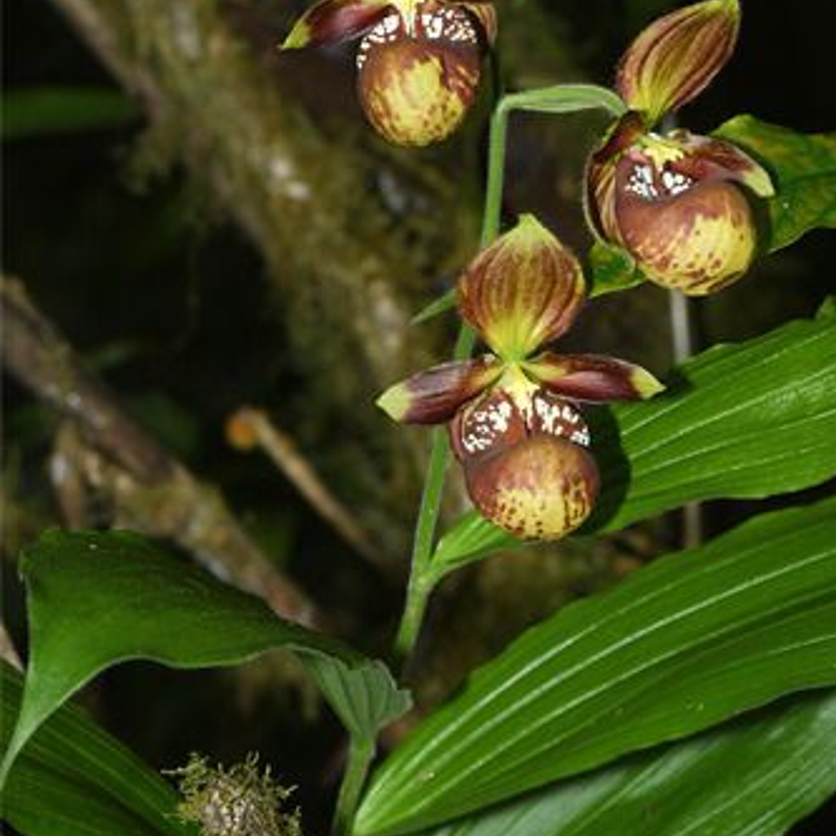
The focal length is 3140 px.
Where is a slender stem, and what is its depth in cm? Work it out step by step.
Position in the image: (443, 443)
Opposite edges: (347, 774), (508, 101)
Size in pixels = √((508 − 347)² + (774 − 101)²) = 692 px
Actual size ≈ 15.4 cm
Distance from the camera = focal length × actual size / size in pixels = 3140 × 15.4 / 692 = 69.9 cm
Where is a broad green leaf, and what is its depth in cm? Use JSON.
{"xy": [746, 636], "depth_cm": 68.7}
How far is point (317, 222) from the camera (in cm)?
97.2
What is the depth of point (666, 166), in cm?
66.9
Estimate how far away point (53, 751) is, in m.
0.68
